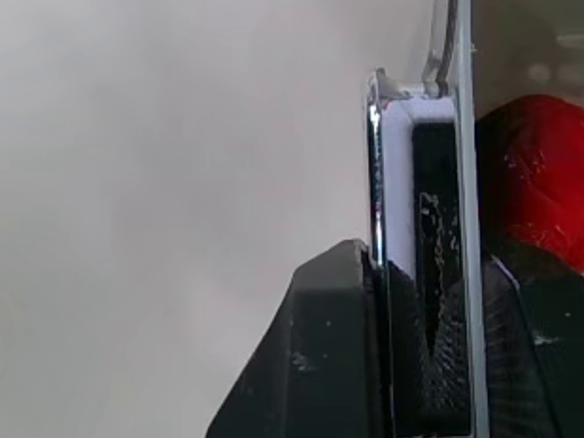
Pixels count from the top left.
The depth of the point at (516, 263) is 8.0 centimetres.
Of the pair the point at (456, 208) and the point at (178, 238), the one farther out is the point at (178, 238).
As the crow flies, the point at (227, 295) to the point at (197, 250) is 1.2 centimetres.
The point at (227, 295) lies at roughly 16.1 centimetres from the camera.
